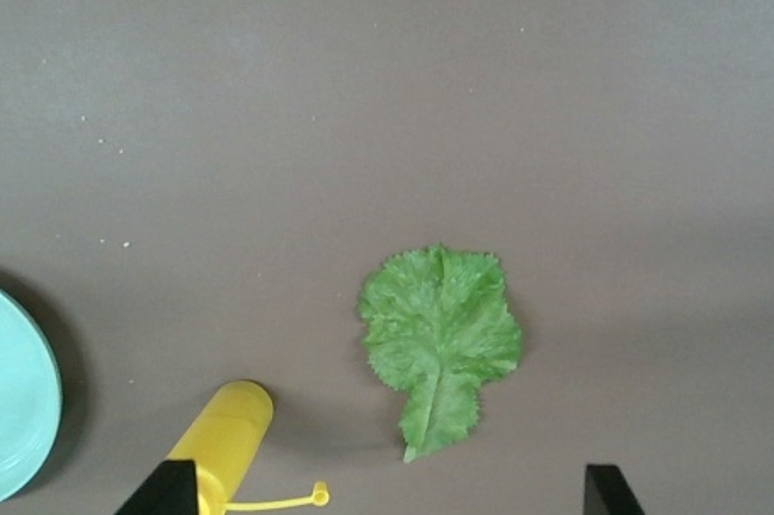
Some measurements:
Someone directly in front of the camera, looking back at it, wants to face the yellow squeeze bottle near (223, 439). Should they turn left or right?
Right
If the gripper were directly over the yellow squeeze bottle near (223, 439) but should be over the leaf, which way should it shift to correct the error, left or right?
Right
